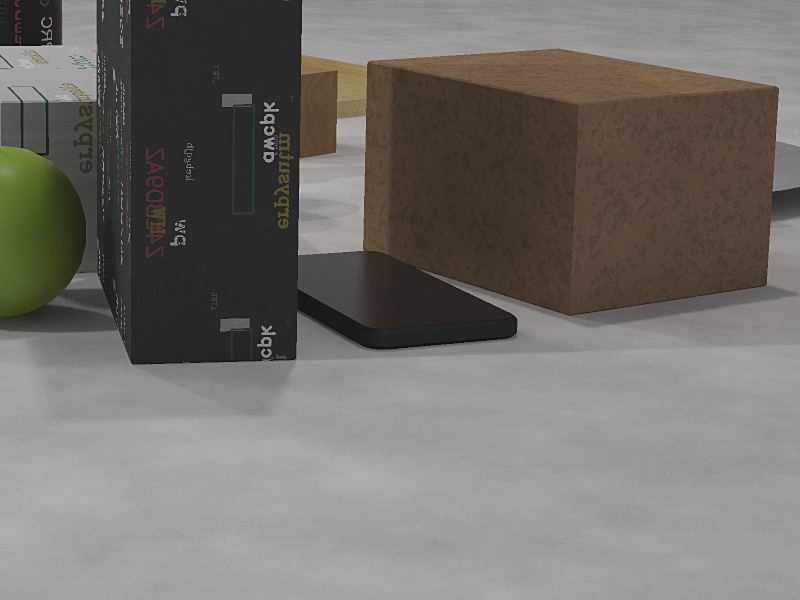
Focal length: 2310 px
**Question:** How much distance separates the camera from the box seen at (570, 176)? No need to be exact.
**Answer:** Close to 37in.

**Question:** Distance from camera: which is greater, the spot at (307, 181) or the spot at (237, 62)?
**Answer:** Farther: the spot at (307, 181)

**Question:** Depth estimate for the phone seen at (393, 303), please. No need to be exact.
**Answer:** The phone seen at (393, 303) sits about 37in away.

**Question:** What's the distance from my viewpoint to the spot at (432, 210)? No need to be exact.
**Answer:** The spot at (432, 210) sits about 40in away.

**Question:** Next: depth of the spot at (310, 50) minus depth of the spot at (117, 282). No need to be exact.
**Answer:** About 36in.

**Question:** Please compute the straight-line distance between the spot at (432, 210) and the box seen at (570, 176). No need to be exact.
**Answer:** My estimate is 4in.

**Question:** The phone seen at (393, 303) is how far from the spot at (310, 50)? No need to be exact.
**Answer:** Best guess: 36in.

